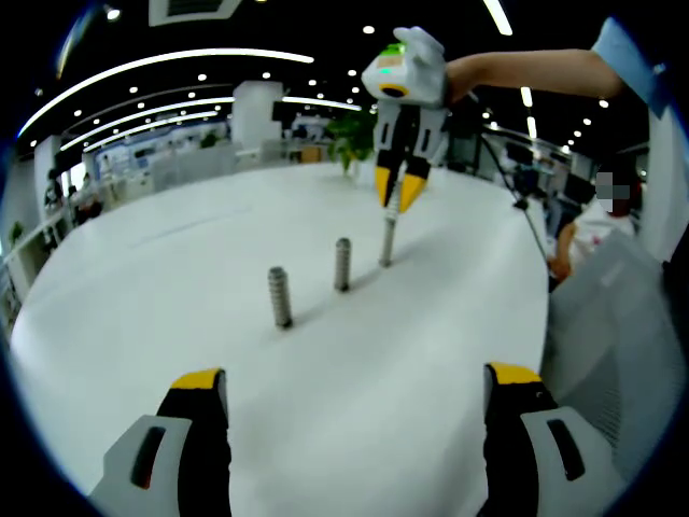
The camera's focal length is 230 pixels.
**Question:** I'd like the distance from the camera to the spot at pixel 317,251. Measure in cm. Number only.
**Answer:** 31.3

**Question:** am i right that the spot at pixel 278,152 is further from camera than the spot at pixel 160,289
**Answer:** Yes

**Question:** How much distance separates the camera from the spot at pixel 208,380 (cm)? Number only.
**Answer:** 7.5

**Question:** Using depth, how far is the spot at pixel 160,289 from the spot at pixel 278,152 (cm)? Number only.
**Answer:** 300.9

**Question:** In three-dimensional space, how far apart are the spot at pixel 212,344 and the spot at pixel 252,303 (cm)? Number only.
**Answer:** 6.2

